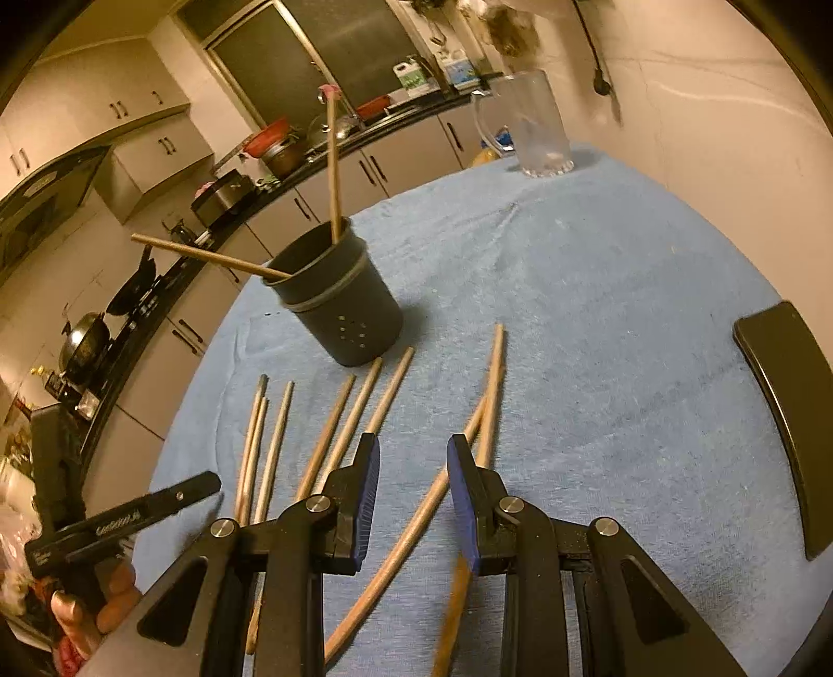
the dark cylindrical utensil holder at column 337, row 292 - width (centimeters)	6.8
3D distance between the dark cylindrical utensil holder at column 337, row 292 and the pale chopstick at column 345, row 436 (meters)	0.101
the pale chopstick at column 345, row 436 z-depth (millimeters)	219
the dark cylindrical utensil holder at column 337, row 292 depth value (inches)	8.4
